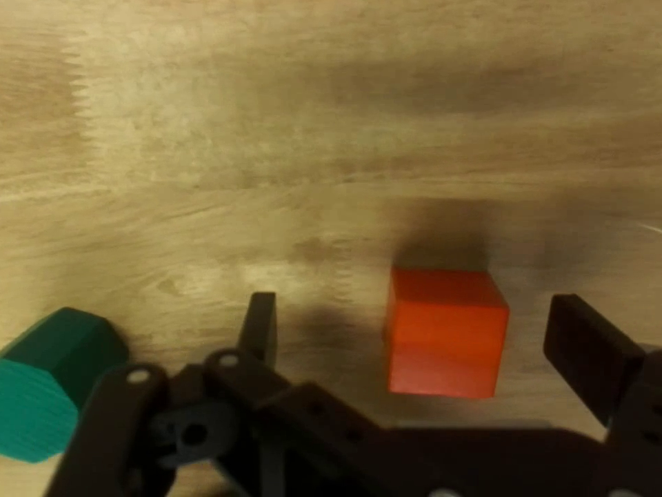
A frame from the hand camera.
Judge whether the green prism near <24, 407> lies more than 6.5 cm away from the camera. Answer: Yes
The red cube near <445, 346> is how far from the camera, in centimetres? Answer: 14.8 cm
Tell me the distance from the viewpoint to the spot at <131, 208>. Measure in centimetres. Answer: 17.2 cm
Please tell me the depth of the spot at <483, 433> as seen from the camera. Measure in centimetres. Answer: 9.5 cm
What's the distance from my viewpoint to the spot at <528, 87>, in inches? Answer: 6.0 in
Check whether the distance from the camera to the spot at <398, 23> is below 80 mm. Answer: No
